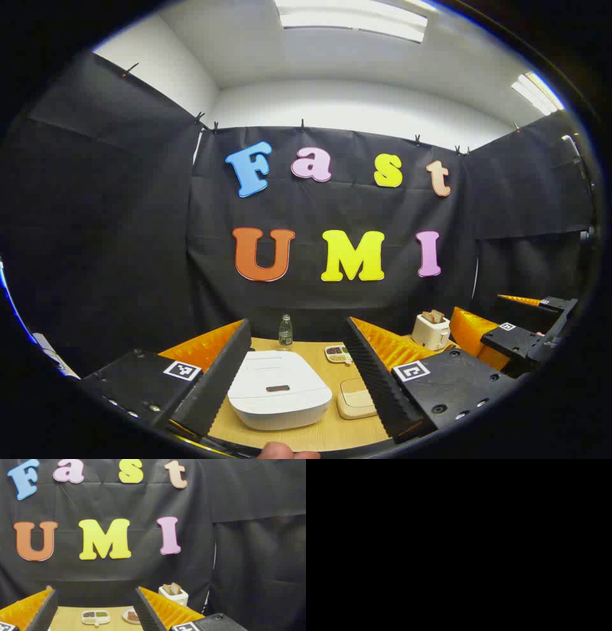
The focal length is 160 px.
[request] Judging from the image, how far is the white toaster seen at [173, 594] from the small plate seen at [130, 615]?
A: 142.0 cm
B: 29.1 cm
C: 49.4 cm
D: 83.7 cm
[reply] B
[request] Tell me the distance from the viewpoint to the small plate seen at [130, 615].
A: 83.8 cm
B: 30.8 cm
C: 50.8 cm
[reply] A
[request] Checking: how far is the spot at [140, 570] from my camera right now?
A: 111.4 cm
B: 60.0 cm
[reply] A
[request] What distance is the spot at [86, 579] from the camera at?
A: 333.2 cm
B: 96.4 cm
C: 179.3 cm
D: 619.4 cm
[reply] B
[request] What distance is the spot at [65, 560] from the camera at?
A: 59.1 cm
B: 91.2 cm
C: 140.9 cm
D: 38.3 cm
[reply] B
